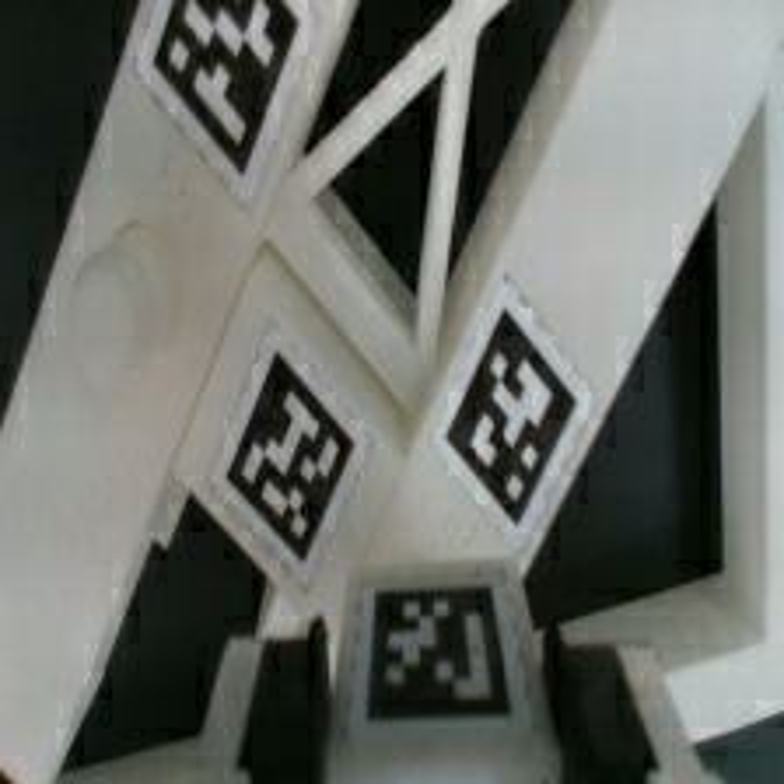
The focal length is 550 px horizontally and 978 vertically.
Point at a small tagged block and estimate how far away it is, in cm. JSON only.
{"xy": [516, 411], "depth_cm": 12.0}
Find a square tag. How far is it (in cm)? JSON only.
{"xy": [292, 456], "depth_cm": 12.2}
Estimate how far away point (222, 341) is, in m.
0.117
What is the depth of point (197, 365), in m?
0.117
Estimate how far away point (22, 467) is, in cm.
11.9
